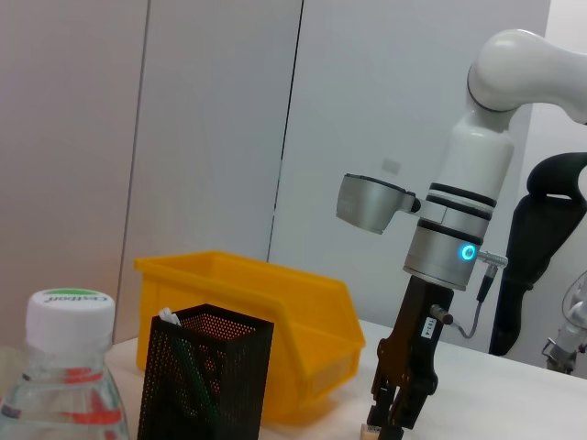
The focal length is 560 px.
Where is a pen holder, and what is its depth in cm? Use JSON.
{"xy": [208, 362], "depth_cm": 41.0}
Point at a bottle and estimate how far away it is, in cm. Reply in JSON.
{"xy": [64, 398], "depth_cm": 21.7}
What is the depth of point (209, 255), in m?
0.69
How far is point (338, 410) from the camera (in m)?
0.58
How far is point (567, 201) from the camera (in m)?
2.23
